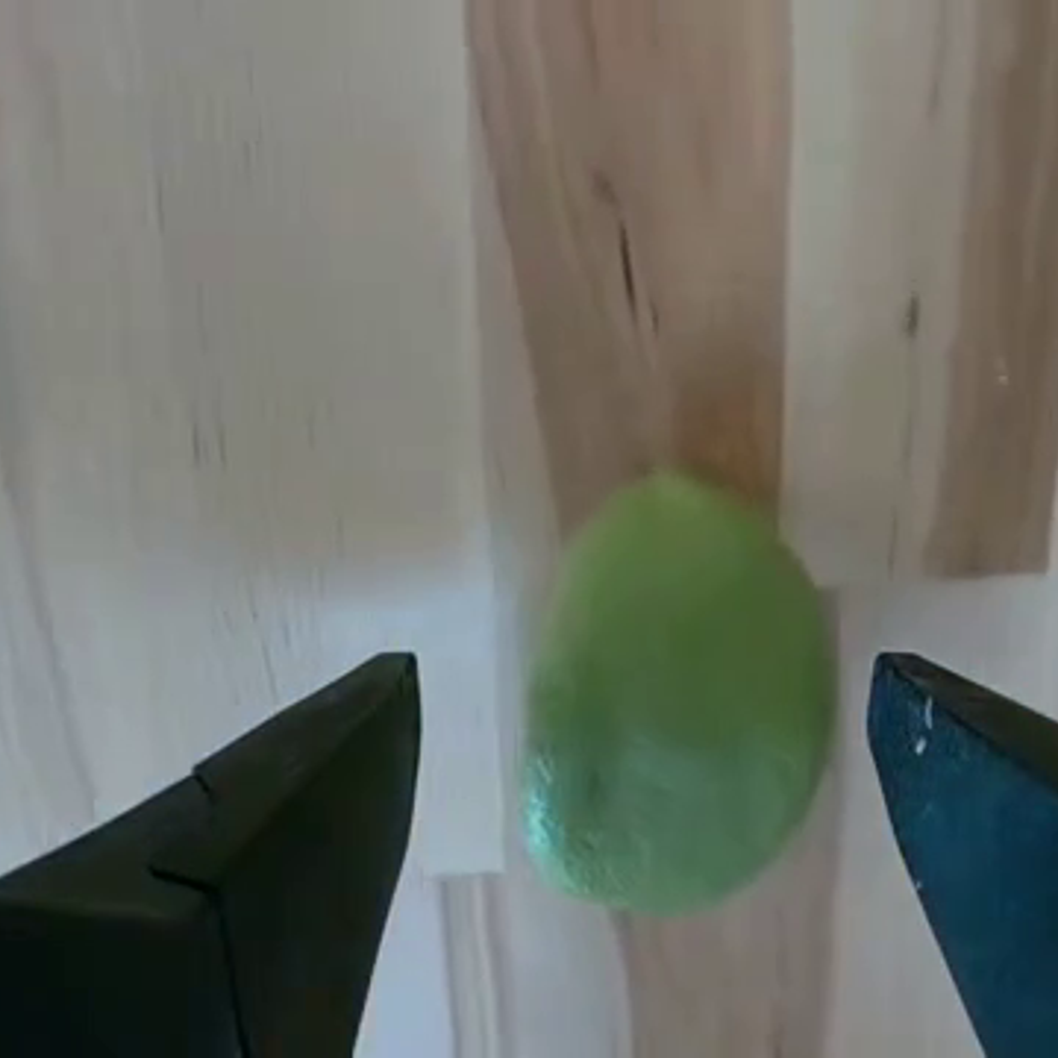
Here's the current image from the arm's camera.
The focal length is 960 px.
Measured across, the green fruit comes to 4 cm.
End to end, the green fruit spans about 5 cm.
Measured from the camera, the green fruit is 11 cm away.
